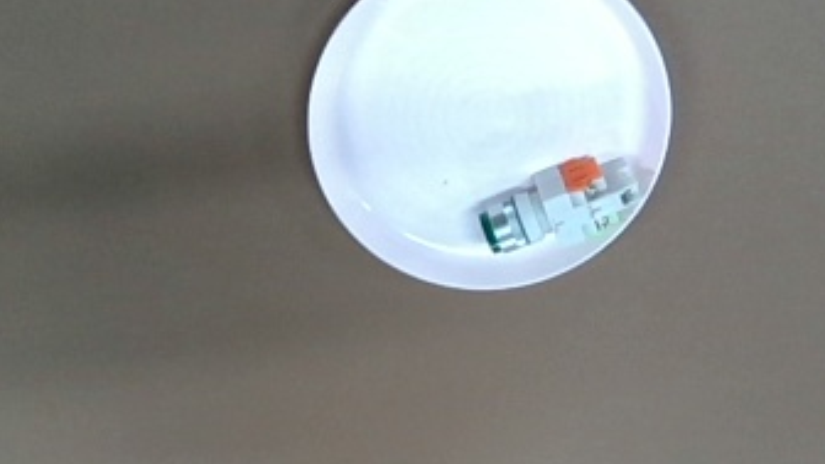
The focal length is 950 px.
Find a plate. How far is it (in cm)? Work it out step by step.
Position in the image: (492, 62)
Opposite edges: (310, 116), (669, 116)
Apparent size = 669 - 310 = 359 px
Real size ≈ 18.4 cm
Distance = focal length · real size / apparent size = 950 · 18.4 / 359 = 48.7 cm
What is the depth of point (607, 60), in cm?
48.5
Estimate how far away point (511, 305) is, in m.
0.548
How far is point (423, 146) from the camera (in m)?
0.498
